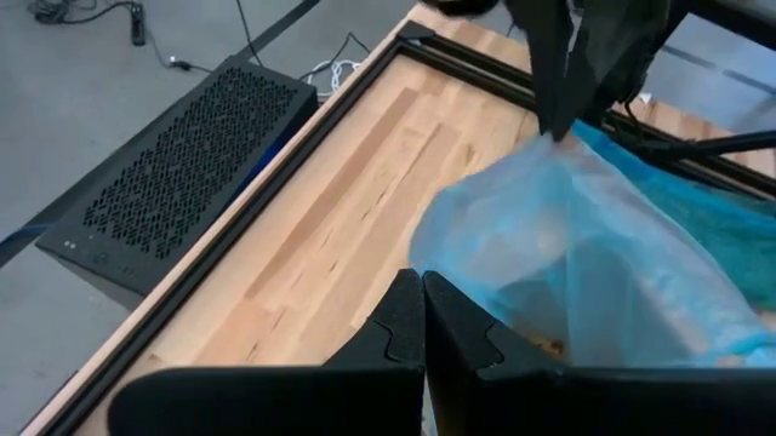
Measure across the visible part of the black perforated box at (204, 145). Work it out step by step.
Real span ≈ 58.4 cm
Opposite edges: (88, 272), (272, 72)
Apparent span = √((272 - 88)² + (272 - 72)²) = 272 px
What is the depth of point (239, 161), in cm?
81.8
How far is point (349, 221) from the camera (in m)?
0.558
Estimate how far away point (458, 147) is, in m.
0.653
